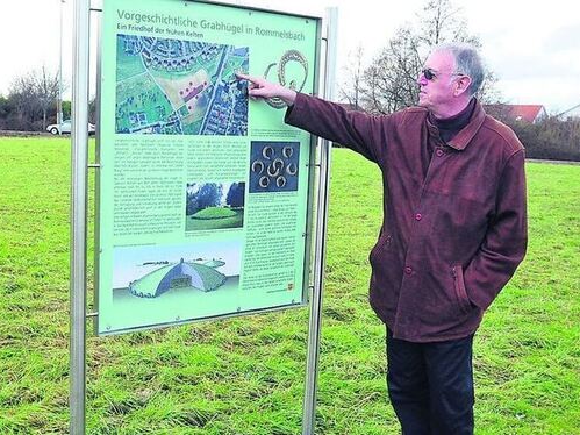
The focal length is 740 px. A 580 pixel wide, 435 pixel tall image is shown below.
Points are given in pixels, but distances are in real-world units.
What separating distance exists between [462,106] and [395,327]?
92 centimetres

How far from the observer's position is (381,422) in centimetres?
420

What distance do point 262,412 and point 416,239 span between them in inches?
70.5

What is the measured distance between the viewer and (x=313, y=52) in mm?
3240

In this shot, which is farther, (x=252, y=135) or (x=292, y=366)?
(x=292, y=366)

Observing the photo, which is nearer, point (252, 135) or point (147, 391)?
point (252, 135)

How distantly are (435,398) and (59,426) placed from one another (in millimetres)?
2018

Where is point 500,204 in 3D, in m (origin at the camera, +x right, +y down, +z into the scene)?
(0.80, -0.05, 2.85)

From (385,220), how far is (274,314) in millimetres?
3206

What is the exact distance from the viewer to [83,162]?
2527 millimetres

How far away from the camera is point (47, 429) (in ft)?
12.5

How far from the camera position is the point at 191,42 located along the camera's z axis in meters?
2.78

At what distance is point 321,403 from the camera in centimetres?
443

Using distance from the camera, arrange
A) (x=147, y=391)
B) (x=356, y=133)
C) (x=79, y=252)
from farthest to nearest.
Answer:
(x=147, y=391)
(x=356, y=133)
(x=79, y=252)

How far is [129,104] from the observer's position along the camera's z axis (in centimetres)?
261

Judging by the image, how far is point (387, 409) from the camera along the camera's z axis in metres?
4.36

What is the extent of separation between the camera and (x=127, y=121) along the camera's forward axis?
103 inches

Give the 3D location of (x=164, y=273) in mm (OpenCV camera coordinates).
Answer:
(-488, 219, 2838)

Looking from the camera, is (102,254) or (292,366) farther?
(292,366)

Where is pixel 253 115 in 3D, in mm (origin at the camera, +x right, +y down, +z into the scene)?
(-148, -418, 3018)

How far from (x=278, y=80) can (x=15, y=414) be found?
232cm

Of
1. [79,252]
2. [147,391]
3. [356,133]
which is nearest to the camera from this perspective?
[79,252]

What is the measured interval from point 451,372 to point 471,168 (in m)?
0.84
